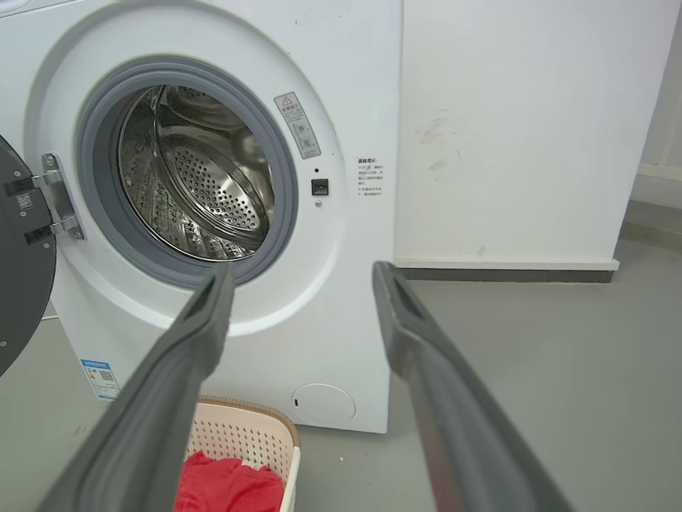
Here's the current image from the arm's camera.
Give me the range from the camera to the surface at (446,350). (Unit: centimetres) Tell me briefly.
The distance from the camera to the surface at (446,350) is 8.1 centimetres.
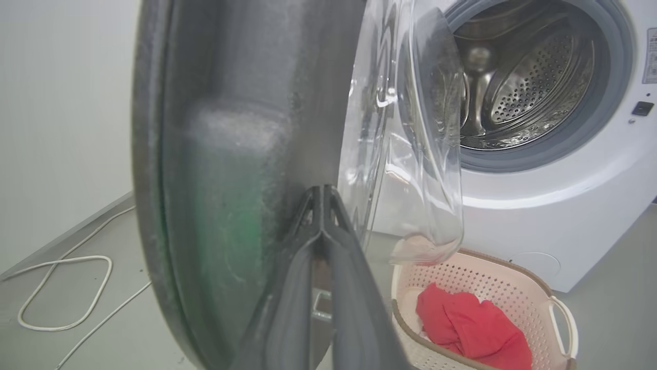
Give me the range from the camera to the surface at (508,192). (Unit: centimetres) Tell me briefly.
The distance from the camera to the surface at (508,192) is 53.8 centimetres.
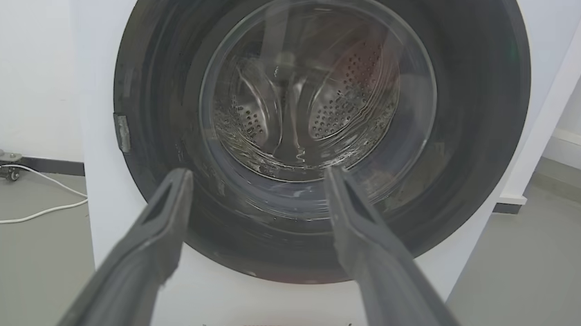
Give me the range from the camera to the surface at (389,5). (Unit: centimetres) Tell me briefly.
The distance from the camera to the surface at (389,5) is 38.8 centimetres.
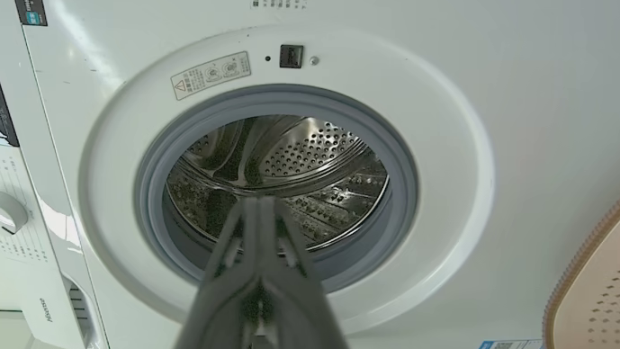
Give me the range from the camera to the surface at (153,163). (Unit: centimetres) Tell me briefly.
The distance from the camera to the surface at (153,163) is 48.7 centimetres.
